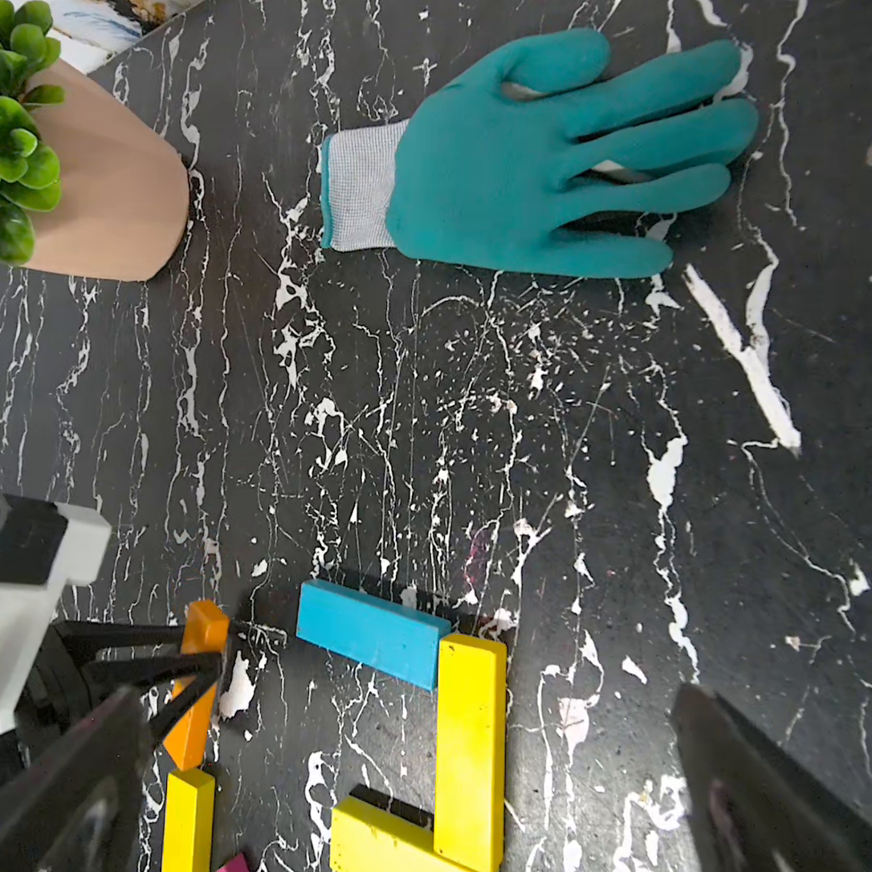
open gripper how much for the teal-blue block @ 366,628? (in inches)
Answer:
Around 1.3 in
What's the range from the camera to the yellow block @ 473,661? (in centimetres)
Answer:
Around 25.4 cm
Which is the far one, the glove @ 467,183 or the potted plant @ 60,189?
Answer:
The potted plant
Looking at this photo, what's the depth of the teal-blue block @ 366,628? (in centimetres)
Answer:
Around 28.8 cm
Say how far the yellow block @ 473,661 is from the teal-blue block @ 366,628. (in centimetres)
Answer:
Around 6.3 cm
